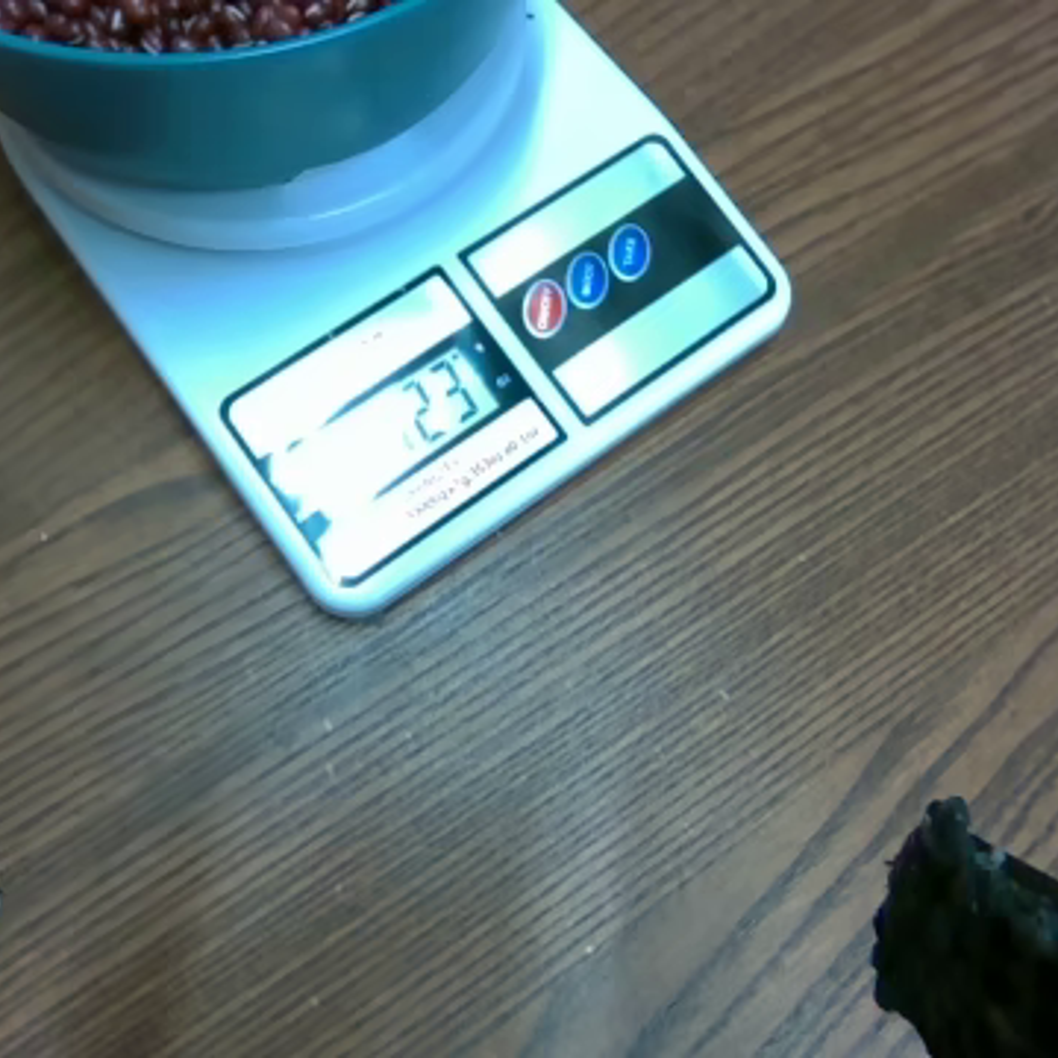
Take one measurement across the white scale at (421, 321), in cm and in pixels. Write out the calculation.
True span ≈ 15.1 cm
Edges: (165, 382), (615, 67)
Span in the image = √((615 - 165)² + (382 - 67)²) = 549 px
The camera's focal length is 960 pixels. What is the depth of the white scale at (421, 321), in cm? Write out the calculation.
Depth = focal length · true span / span in the image = 960 · 15.1 / 549 = 26.4 cm
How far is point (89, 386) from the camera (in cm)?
25.5
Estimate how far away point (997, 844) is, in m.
0.231
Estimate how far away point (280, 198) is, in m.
0.231
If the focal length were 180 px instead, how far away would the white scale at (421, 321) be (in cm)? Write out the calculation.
Depth = focal length · true span / span in the image = 180 · 15.1 / 549 = 5.0 cm
